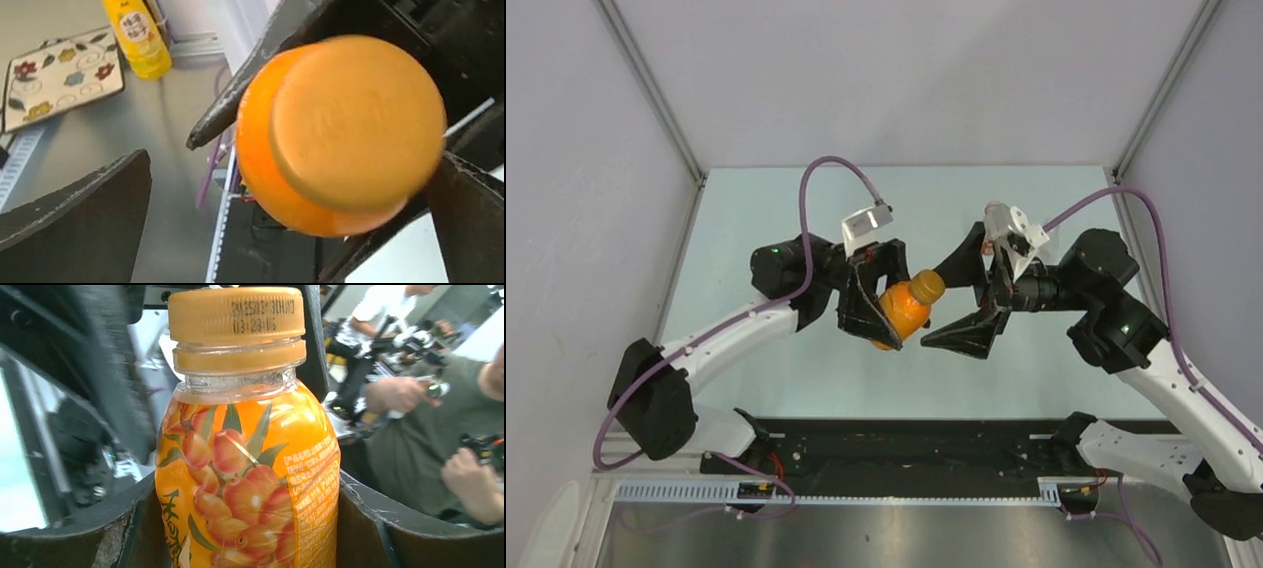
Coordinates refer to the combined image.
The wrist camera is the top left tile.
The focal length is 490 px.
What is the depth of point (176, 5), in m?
0.870
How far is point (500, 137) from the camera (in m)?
0.165
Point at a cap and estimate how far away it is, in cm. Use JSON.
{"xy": [356, 127], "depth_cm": 11.3}
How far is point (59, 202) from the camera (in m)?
0.097
